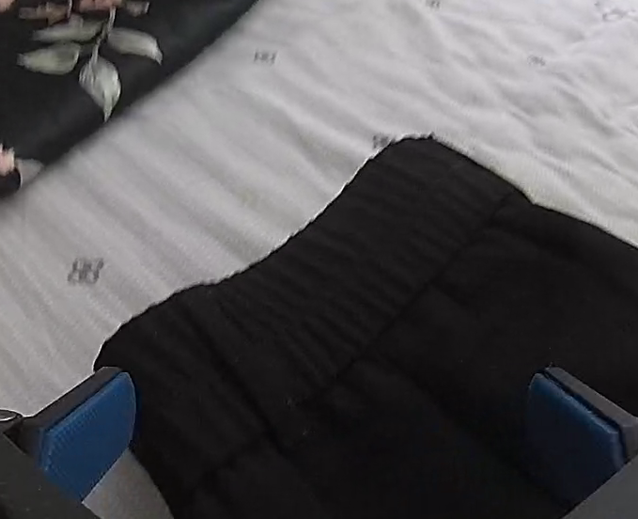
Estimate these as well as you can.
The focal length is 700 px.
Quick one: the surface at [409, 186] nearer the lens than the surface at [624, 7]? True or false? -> True.
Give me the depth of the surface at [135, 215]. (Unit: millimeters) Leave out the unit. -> 273
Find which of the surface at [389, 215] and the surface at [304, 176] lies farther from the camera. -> surface at [304, 176]
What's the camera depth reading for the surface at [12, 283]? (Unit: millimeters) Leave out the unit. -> 239
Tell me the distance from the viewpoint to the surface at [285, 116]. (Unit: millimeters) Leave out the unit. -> 335
